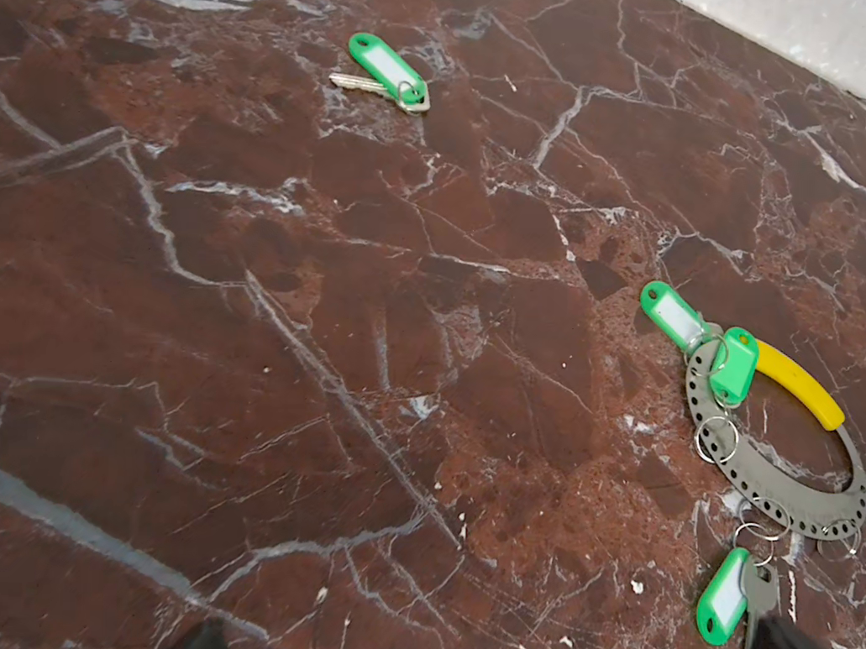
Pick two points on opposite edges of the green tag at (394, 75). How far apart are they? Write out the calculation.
True size ≈ 5.2 cm
Edges: (354, 35), (421, 102)
Size in the image = sqrt((421 - 354)^2 + (102 - 35)^2) = 95 px
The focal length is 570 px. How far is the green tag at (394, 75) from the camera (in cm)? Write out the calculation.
Distance from the camera = focal length * true size / size in the image = 570 * 5.2 / 95 = 31.2 cm
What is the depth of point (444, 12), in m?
0.349
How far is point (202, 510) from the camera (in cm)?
20.4
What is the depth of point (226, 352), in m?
0.227
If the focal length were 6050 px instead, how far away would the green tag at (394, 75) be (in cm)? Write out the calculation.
Distance from the camera = focal length * true size / size in the image = 6050 * 5.2 / 95 = 331.2 cm
